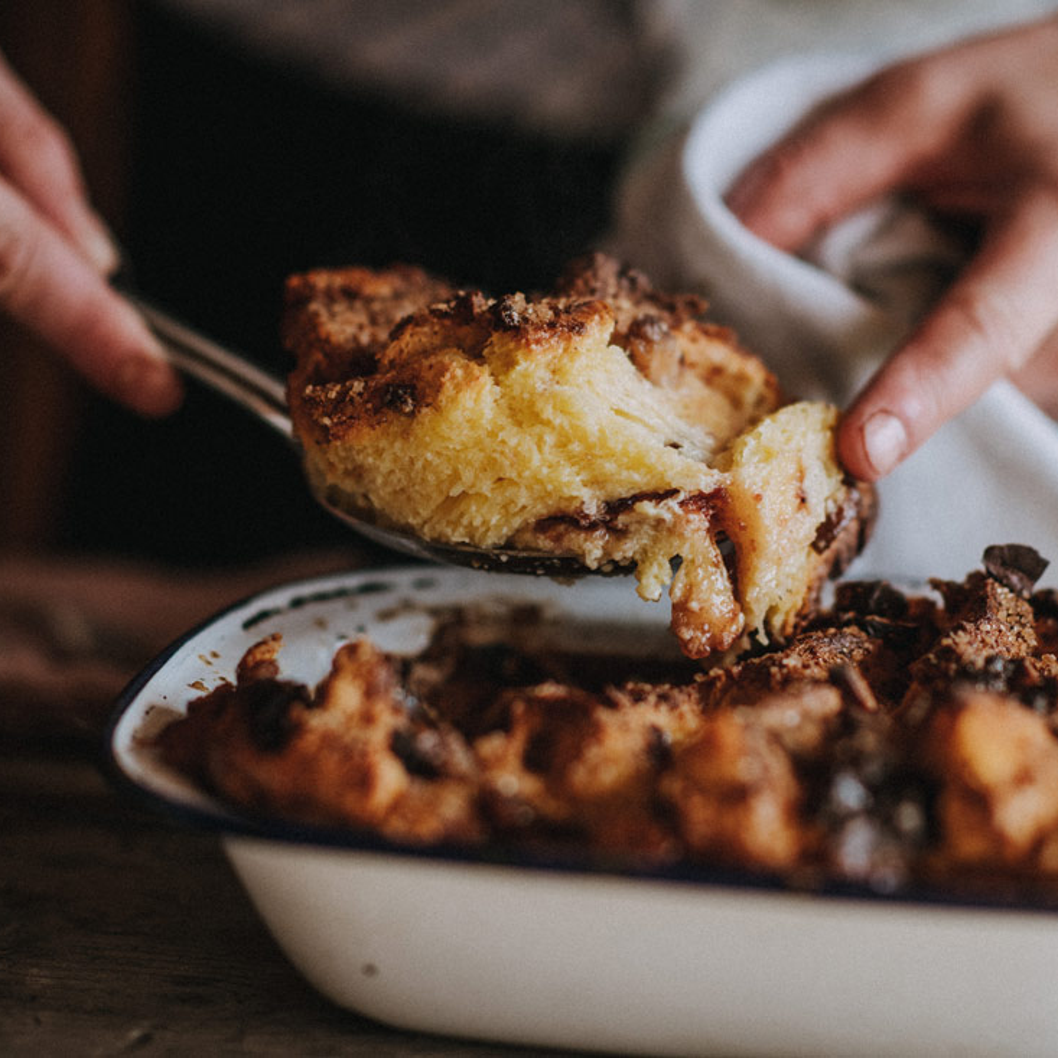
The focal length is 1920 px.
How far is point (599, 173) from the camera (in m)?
0.52
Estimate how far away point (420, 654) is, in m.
0.41
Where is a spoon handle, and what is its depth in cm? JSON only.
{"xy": [220, 367], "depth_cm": 42.6}
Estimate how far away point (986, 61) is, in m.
0.45
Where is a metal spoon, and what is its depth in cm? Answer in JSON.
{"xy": [277, 414], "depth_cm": 41.6}
